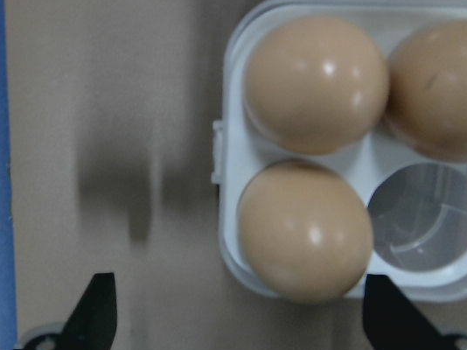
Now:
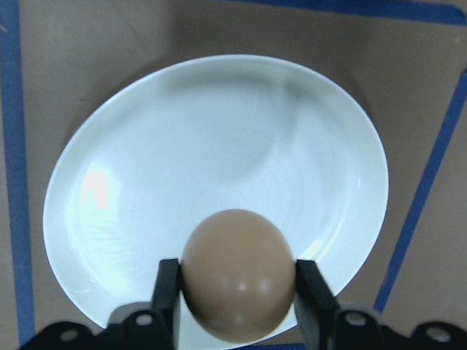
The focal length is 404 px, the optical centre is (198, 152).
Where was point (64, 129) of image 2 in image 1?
out of view
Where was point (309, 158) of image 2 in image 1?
out of view
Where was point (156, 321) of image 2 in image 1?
on the gripper
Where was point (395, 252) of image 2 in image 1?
out of view
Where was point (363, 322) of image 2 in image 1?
on the gripper
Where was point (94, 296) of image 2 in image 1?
out of view
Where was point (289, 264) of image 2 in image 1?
moved
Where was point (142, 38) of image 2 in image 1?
out of view
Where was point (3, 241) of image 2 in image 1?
out of view
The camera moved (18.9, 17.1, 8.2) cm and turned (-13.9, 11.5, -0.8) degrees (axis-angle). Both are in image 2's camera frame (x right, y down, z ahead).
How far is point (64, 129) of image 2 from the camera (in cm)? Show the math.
Same point in image 1: out of view, so can't triangulate
Depth ~ 20.1 cm
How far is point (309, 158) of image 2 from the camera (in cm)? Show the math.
Same point in image 1: out of view, so can't triangulate
Depth ~ 22.6 cm
